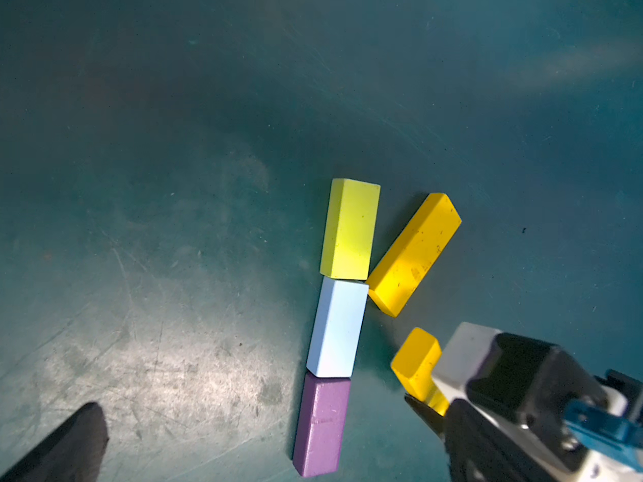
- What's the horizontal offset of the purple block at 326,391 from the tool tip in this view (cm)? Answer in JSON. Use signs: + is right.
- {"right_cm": 3.3}
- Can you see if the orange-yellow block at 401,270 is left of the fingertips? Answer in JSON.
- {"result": false}
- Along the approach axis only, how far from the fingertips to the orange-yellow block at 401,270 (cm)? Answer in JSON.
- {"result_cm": 13.0}
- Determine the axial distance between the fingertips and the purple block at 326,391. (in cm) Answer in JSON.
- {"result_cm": 8.4}
